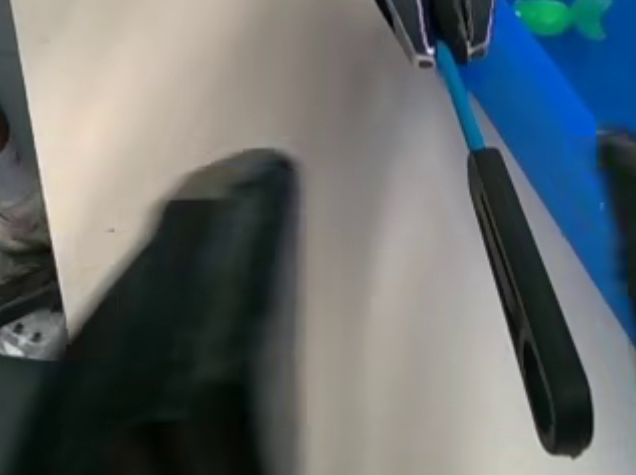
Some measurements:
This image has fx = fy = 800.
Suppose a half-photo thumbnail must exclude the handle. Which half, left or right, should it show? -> Left
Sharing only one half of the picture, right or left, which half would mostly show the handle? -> Right
